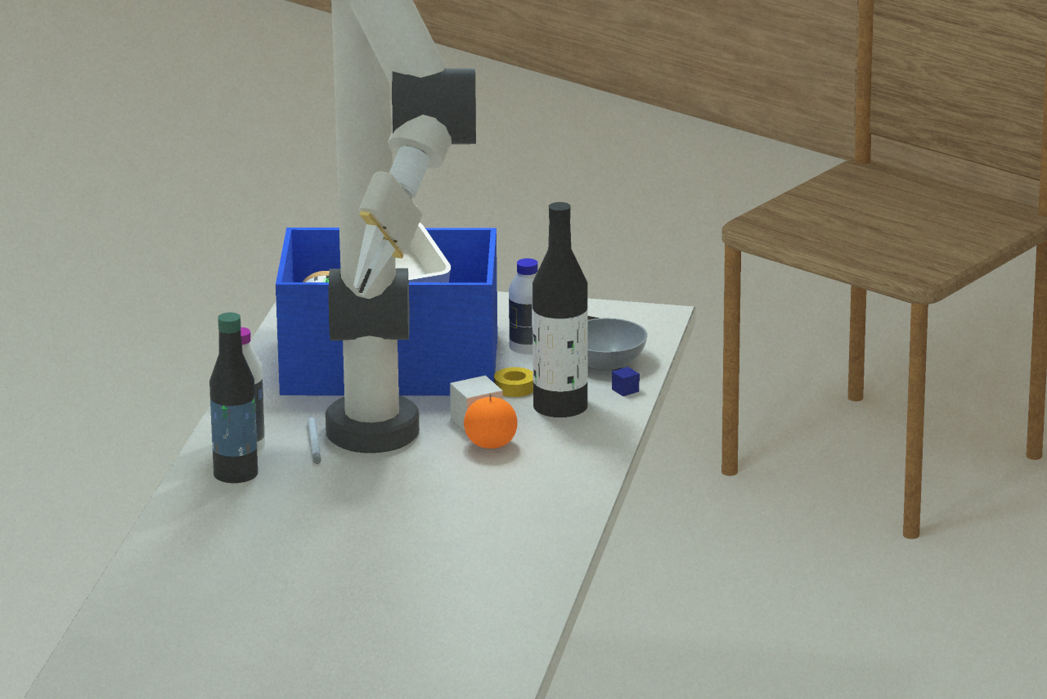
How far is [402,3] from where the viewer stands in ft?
16.869

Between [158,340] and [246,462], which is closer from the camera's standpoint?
[246,462]

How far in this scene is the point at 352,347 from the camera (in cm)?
543.8

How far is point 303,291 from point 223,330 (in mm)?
276

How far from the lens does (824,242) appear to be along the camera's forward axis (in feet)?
22.077

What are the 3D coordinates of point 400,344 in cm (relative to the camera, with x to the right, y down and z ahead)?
(-17.1, -0.6, 559.9)

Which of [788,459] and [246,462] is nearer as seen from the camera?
[246,462]

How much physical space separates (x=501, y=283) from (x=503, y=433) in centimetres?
228.7

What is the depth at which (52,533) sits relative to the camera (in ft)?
22.288

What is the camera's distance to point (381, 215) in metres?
5.049

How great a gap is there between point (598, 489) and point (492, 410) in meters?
0.193

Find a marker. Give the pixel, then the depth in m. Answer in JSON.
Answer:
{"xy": [314, 440], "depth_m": 5.479}

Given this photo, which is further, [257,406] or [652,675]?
[652,675]

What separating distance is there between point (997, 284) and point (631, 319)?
1.987 meters

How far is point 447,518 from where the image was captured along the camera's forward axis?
5292mm

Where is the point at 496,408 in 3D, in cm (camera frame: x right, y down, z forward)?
(-3.7, 8.0, 544.6)

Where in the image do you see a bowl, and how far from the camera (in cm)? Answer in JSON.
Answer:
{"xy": [614, 343], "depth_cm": 575.5}

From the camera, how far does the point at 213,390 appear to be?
5346mm

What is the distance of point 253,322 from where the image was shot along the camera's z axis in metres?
7.564
